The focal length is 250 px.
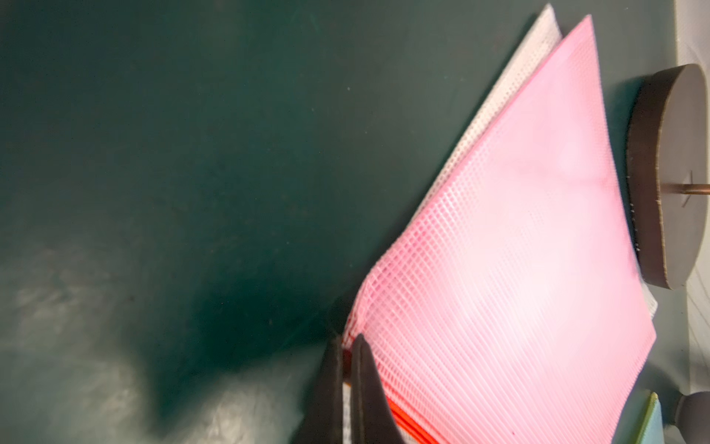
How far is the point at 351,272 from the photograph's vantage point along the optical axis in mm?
101

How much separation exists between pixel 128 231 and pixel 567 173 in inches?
8.43

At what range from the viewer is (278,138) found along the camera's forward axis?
0.084 m

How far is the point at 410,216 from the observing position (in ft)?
0.363

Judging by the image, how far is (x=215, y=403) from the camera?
83 millimetres

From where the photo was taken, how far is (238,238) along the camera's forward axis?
0.081 metres

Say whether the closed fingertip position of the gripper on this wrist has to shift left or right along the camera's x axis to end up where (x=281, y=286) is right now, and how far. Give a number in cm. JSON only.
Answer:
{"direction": "left", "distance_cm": 2.6}

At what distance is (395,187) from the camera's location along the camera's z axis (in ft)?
0.348

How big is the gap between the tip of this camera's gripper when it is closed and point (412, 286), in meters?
0.037

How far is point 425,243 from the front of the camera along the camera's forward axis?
11.0cm

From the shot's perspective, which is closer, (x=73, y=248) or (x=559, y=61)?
(x=73, y=248)

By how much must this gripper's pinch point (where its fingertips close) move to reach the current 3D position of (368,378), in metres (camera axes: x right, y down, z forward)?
(0.005, -0.006, -0.022)

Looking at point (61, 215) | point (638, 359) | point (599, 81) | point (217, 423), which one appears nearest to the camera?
point (61, 215)

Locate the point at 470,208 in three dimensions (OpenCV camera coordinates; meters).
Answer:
(0.056, -0.004, 0.119)

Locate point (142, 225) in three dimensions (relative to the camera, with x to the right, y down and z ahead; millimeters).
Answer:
(-59, 2, 70)

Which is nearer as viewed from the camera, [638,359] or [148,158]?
[148,158]

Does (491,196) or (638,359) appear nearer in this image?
(491,196)

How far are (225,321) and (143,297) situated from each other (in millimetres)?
24

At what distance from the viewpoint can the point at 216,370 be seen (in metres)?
0.082

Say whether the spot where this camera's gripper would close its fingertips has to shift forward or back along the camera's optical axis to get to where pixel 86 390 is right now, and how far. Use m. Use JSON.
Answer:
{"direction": "back", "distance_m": 0.028}

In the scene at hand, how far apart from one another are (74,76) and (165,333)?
0.068 metres

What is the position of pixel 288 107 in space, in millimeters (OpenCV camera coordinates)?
(-22, -35, 84)

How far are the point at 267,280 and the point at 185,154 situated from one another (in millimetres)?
45

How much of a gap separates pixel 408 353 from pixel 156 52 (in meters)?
0.133

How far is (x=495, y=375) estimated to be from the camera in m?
0.134

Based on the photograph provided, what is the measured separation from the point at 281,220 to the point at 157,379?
5.7 centimetres

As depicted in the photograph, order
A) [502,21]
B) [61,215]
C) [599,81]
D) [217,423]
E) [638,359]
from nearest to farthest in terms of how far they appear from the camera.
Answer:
[61,215] < [217,423] < [502,21] < [599,81] < [638,359]
